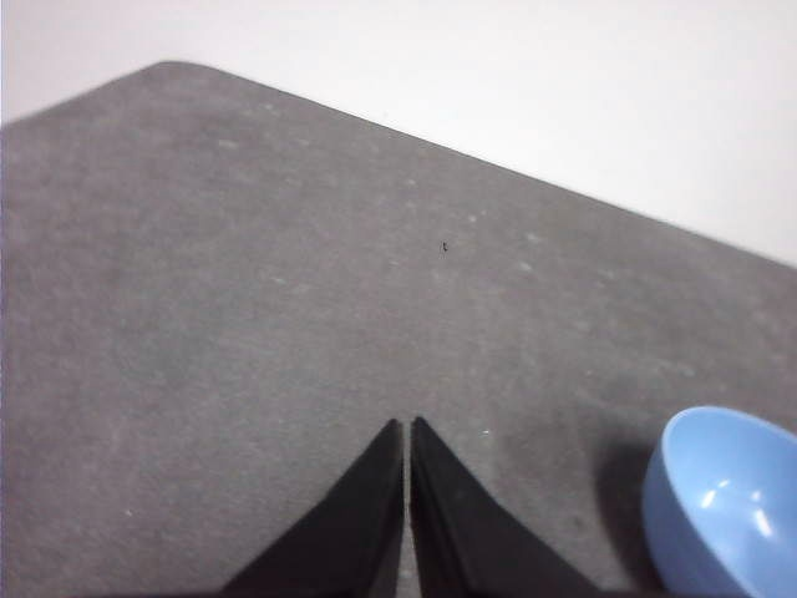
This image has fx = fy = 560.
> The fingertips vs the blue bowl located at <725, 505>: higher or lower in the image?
higher
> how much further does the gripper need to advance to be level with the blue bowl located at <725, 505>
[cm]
14.0
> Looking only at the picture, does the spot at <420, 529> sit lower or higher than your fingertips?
lower
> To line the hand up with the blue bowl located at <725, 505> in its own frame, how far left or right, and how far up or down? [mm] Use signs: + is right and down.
[+168, +137]
